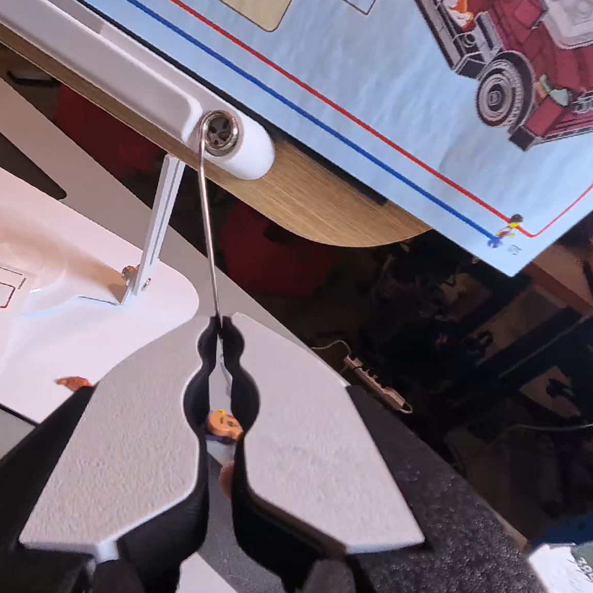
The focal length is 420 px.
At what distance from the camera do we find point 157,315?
0.27 m

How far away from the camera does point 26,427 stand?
17.5cm

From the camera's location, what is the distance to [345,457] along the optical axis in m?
0.08

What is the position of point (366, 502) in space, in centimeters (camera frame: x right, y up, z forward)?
(1.1, -3.5, 6.9)

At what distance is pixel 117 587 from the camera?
49 millimetres

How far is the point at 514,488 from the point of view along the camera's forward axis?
1.72m

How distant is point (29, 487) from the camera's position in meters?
0.06

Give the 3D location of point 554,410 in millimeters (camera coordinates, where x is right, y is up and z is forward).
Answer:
(1085, -517, 1999)

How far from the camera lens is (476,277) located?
1.41 metres

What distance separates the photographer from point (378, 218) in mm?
147

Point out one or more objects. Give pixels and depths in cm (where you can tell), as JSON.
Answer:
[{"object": "wooden board", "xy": [317, 198], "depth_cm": 14.5}, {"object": "thin metal wire page holder", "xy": [210, 225]}]

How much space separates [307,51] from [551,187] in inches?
3.15

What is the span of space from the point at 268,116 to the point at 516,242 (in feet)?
0.28

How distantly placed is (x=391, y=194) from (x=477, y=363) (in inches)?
72.85
